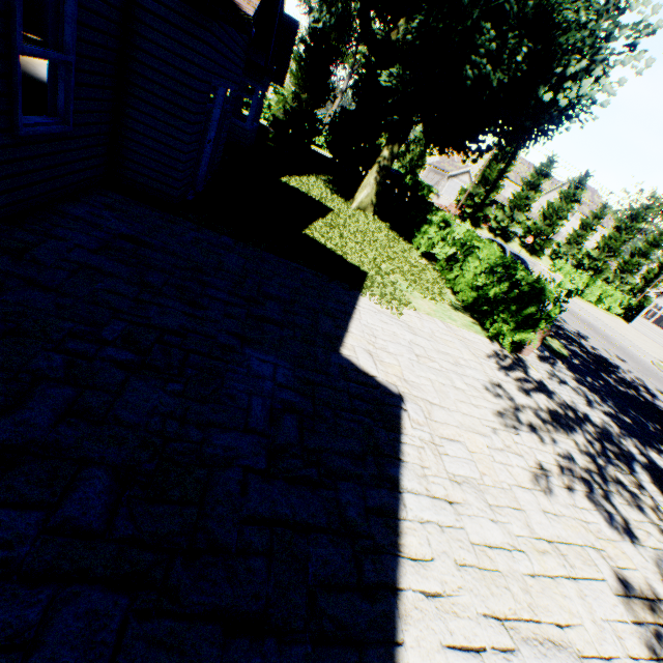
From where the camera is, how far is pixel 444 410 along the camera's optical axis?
15.8 ft

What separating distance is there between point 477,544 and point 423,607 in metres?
0.98

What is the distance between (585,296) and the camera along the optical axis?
29.3 meters

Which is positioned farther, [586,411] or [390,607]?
[586,411]

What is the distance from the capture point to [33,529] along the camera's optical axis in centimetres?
189

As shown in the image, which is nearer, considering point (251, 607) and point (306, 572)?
point (251, 607)

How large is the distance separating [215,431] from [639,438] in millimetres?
8928

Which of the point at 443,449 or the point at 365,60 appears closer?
the point at 443,449

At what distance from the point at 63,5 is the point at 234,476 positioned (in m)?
5.54

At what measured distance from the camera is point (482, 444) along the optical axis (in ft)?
14.9

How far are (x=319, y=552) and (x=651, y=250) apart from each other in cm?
6574

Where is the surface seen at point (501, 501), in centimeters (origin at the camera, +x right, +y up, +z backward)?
(194, -194, -378)

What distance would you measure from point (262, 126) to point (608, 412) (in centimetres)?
2308

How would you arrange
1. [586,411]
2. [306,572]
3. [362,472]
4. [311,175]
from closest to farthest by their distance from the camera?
1. [306,572]
2. [362,472]
3. [586,411]
4. [311,175]

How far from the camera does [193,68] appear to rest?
211 inches

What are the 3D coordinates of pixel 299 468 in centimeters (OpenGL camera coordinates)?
(-28, -123, -298)

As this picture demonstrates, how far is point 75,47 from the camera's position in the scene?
404cm

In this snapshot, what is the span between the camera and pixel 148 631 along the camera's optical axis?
5.81 ft

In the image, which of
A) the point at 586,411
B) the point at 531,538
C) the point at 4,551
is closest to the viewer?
the point at 4,551

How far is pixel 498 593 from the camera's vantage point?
285 centimetres

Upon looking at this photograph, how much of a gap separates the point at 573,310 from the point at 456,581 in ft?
74.9

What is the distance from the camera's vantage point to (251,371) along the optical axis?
12.2 feet

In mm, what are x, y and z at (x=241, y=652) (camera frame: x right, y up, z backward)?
(-503, -1800, -1861)
